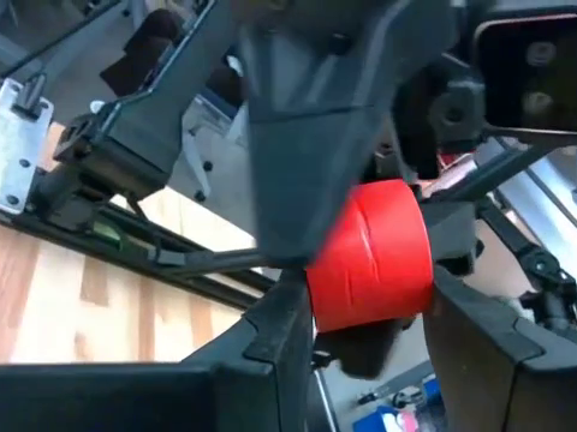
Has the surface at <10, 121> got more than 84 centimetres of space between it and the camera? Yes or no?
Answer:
No.
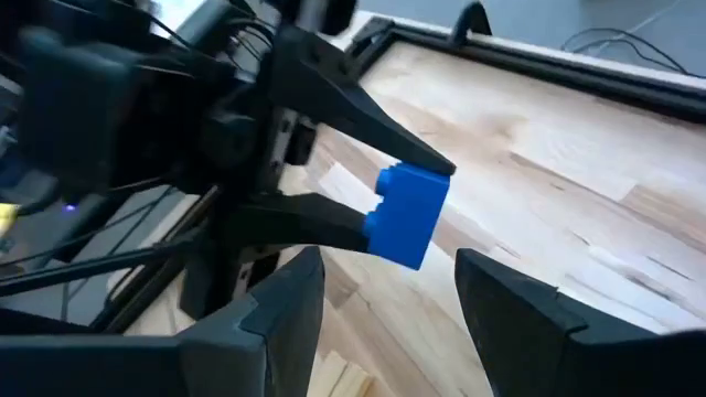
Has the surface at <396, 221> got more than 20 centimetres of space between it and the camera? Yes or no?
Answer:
No.
